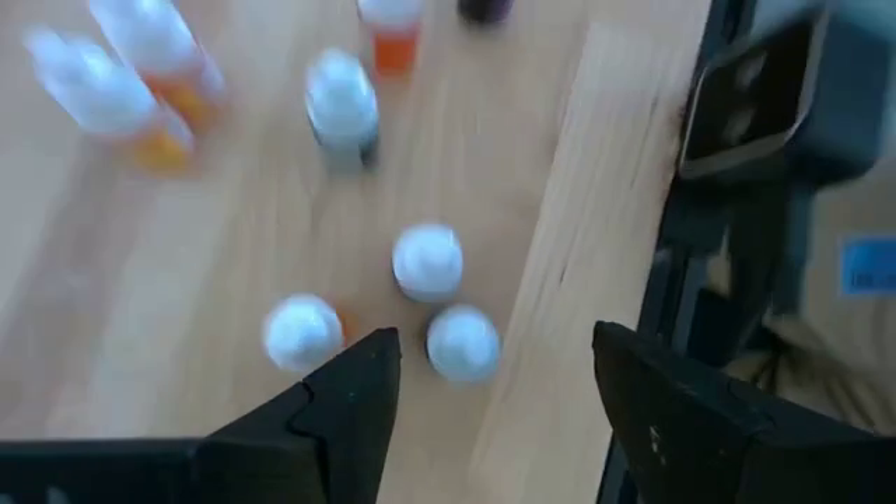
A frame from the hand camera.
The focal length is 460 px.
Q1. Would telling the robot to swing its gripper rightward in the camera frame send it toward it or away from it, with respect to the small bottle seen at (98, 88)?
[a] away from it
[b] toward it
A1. a

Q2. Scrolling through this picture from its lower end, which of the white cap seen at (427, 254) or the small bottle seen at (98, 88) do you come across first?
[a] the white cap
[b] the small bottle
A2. a

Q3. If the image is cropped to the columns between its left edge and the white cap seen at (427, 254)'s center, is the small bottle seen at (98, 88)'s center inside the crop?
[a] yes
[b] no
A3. a

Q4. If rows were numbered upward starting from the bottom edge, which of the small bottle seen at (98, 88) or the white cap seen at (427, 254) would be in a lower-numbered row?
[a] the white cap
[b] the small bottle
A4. a

